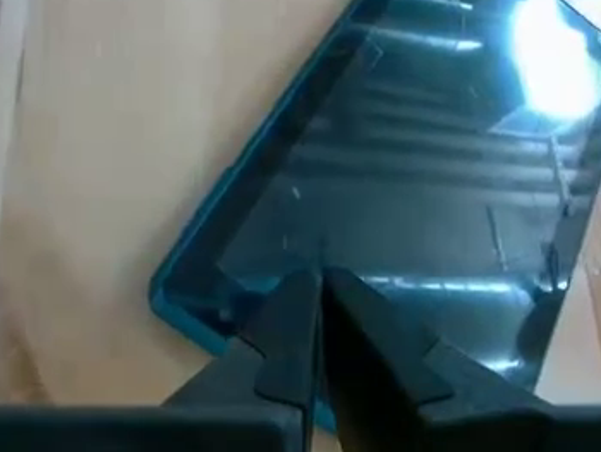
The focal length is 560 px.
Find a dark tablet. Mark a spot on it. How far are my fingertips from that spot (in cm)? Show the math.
Where the fingertips would meet: pixel (334, 297), depth ≈ 10.9 cm
Dark tablet: pixel (412, 177), depth ≈ 18.0 cm
Ahead = object depth - fingertip depth = 18.0 - 10.9 = 7.1 cm
Right of the fingertips ≈ 3.2 cm
Down from the fingertips ≈ -2.6 cm
Straight-line distance = √(ahead² + right² + down²) = √(7.1² + 3.2² + (-2.6)²) = 8.2 cm
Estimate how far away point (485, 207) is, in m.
0.186
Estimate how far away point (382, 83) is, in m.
0.186
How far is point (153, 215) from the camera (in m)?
0.150
